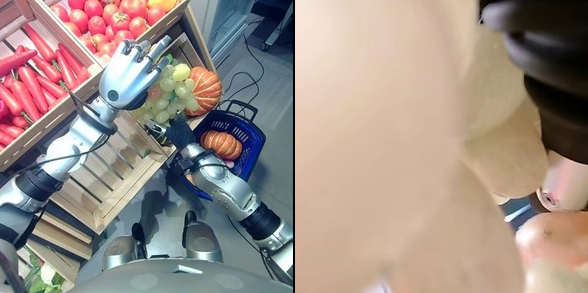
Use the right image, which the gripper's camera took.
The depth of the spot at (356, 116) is 2.6 inches.
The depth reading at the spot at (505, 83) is 3.2 inches.
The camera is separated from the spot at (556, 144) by 2.9 inches.
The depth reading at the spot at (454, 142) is 2.7 inches.
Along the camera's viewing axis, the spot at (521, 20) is 2.3 inches out.
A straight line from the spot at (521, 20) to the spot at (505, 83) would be 1.0 inches long.
